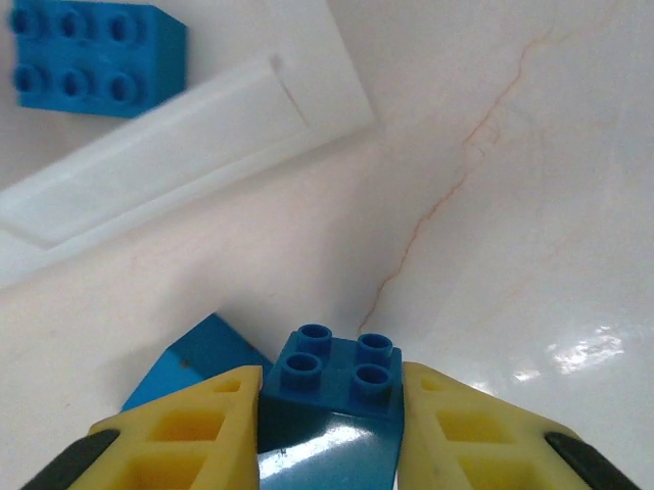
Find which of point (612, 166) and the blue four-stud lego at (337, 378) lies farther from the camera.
point (612, 166)
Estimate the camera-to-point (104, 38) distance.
4.5 inches
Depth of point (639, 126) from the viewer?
4.4 inches
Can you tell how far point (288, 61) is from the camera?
3.4 inches
